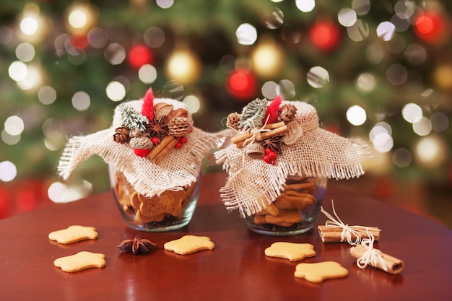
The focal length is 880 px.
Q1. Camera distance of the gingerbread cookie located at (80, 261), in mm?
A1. 934 mm

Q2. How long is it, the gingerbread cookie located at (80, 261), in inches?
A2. 2.2 in

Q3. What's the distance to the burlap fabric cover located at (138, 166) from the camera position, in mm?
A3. 1027 mm

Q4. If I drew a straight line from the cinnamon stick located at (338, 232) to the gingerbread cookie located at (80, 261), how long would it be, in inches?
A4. 11.5 in

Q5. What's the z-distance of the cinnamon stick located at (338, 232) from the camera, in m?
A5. 1.002 m

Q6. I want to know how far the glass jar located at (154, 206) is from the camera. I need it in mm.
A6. 1039 mm

